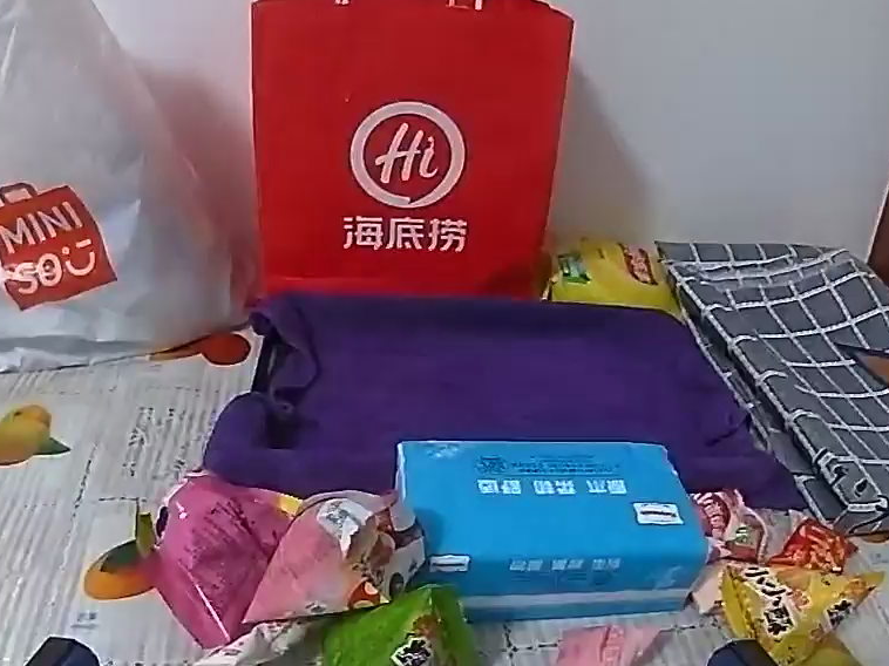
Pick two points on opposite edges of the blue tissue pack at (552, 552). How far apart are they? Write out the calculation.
True span: about 9.3 cm
Edges: (552, 442), (552, 617)
Apparent span = 617 - 442 = 175 px
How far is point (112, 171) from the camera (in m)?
0.440
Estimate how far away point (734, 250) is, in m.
0.631
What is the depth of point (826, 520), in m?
0.423
